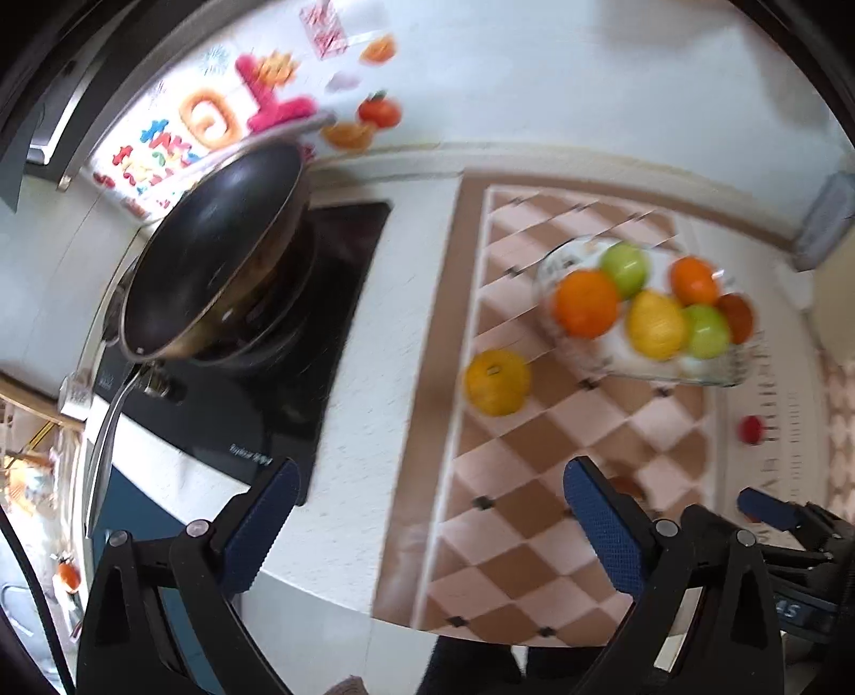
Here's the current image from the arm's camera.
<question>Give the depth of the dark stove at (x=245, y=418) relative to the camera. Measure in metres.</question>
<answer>Maybe 0.342 m.</answer>
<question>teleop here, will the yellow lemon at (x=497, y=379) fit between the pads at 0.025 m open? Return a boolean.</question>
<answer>False</answer>
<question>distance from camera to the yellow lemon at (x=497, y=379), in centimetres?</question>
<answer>That's 24.9 cm.</answer>
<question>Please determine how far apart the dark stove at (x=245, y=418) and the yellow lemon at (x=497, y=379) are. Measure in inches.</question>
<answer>11.5 in or so.</answer>
